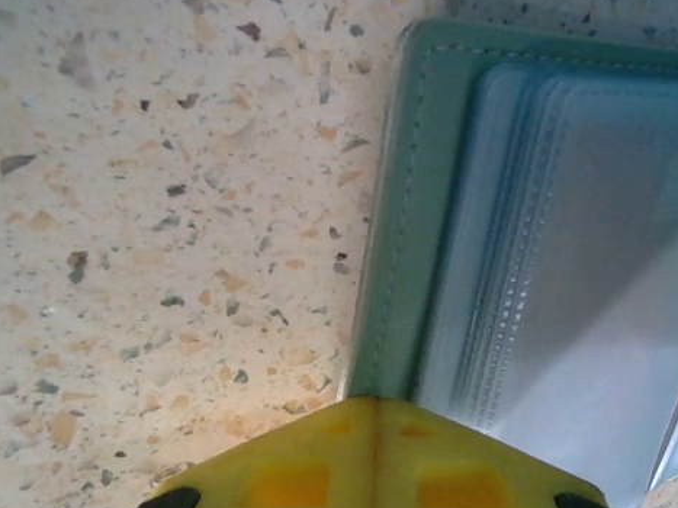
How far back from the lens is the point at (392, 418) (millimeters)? About 82 mm.
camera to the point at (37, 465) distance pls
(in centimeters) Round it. About 8 cm.
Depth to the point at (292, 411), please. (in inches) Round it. About 4 in.
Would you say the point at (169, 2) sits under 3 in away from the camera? Yes.
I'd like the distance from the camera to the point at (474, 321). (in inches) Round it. About 3 in.
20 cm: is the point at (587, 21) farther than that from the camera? No.
